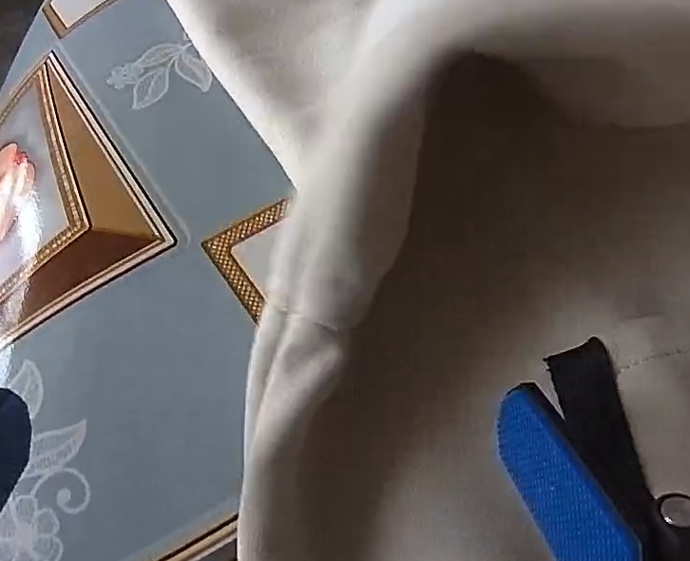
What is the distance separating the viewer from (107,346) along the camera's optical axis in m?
0.153

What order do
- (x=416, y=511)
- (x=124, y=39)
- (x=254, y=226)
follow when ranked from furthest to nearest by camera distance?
(x=124, y=39), (x=254, y=226), (x=416, y=511)

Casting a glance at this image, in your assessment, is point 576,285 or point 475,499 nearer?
point 475,499

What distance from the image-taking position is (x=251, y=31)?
200 mm

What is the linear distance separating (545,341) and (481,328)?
1.9 centimetres

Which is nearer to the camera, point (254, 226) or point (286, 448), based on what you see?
point (286, 448)

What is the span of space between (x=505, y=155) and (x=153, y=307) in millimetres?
113

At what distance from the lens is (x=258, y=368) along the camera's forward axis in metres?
0.145

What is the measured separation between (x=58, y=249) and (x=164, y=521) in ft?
0.300

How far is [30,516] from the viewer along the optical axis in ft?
0.420

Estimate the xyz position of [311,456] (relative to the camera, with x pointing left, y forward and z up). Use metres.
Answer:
(0.007, 0.133, -0.042)

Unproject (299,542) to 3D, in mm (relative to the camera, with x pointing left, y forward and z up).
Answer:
(9, 123, -60)

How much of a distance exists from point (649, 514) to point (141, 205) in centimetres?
16.1

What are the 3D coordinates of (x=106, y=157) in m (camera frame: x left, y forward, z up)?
(0.082, 0.186, 0.042)

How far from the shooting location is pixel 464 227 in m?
0.163

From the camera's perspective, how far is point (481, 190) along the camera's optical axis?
167mm

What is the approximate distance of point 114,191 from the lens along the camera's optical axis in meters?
0.179

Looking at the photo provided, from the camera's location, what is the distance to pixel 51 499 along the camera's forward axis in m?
0.131

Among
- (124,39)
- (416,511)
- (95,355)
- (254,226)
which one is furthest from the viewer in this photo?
(124,39)

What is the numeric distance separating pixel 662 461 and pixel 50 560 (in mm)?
160

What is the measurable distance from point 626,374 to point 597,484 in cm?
7.5

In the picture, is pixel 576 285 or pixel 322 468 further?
pixel 576 285

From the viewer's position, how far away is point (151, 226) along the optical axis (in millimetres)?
173
